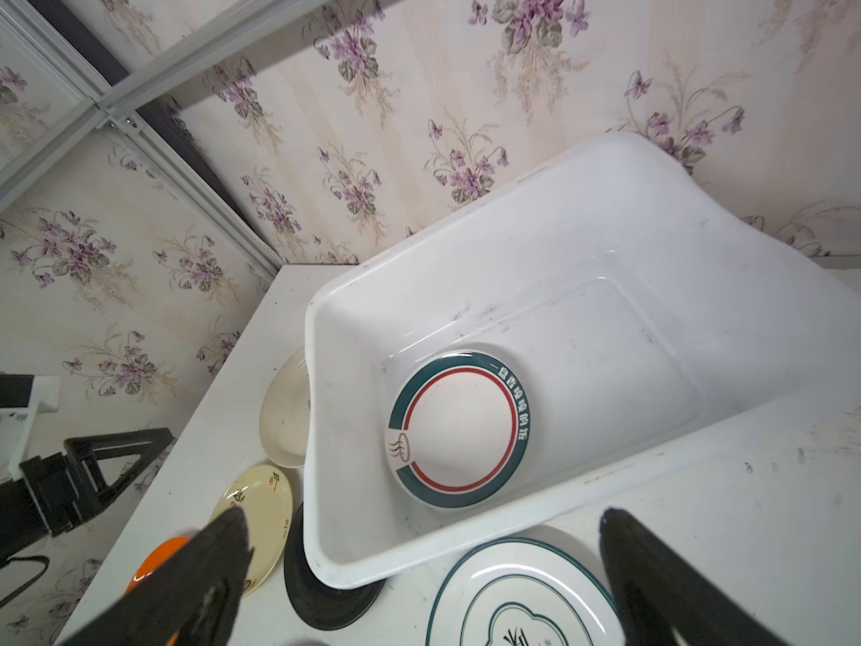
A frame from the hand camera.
**Question:** To centre the white plastic bin at (674, 332) in the next shot, should the wrist yaw right or left? Format: JSON
**Answer:** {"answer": "right"}

**Question:** For someone facing the lens head-on, which arm, left or right, would have to reach across their body to touch the white plastic bin at (674, 332)? Format: JSON
**Answer:** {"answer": "right"}

